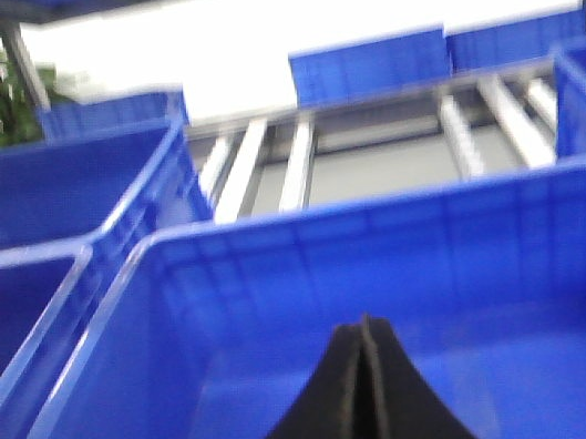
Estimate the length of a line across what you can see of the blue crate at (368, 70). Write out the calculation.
Physical span ≈ 43.0 cm
Edge pixels: (294, 83), (447, 55)
Span in pixels = √((447 − 294)² + (83 − 55)²) = 156 px
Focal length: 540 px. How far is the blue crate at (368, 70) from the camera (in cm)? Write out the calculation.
Distance = focal length × physical span / span in pixels = 540 × 43.0 / 156 = 148.8 cm
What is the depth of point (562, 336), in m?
0.52
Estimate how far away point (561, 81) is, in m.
0.71
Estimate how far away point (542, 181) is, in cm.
47.9
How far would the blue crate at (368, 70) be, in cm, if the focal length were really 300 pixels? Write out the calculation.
Distance = focal length × physical span / span in pixels = 300 × 43.0 / 156 = 82.7 cm
